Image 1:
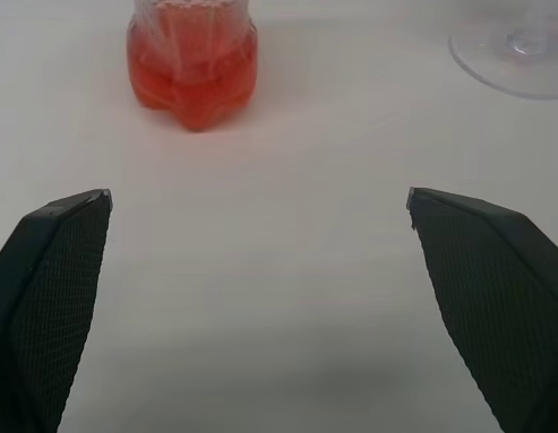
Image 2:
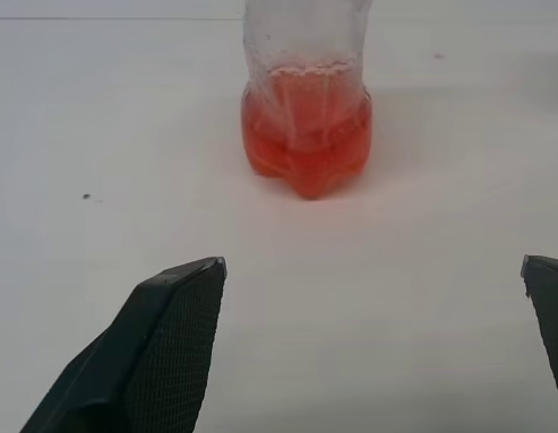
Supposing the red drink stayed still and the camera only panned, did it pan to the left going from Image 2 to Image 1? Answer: no
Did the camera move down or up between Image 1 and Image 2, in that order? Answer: up
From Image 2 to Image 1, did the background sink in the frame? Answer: no
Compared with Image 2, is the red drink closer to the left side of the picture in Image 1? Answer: yes
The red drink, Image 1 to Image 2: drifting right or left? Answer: right
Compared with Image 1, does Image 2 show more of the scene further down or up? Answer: up
